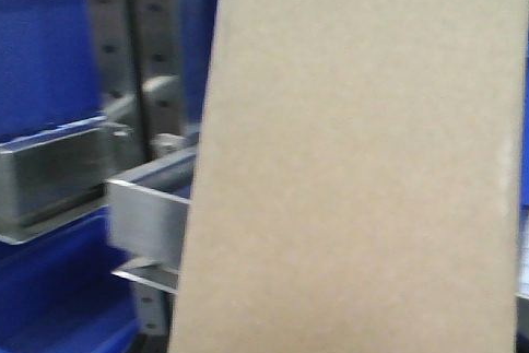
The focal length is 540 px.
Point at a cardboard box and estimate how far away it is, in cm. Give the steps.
Location: (351, 227)
Edge pixels: (186, 231), (517, 245)
Size in the image = √((517 − 186)² + (245 − 231)²) = 331 px
Real size ≈ 4.9 cm
Distance = focal length × real size / size in the image = 540 × 4.9 / 331 = 8.0 cm
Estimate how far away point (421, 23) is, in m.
0.084
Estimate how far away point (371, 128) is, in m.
0.082
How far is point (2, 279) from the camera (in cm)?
100.2
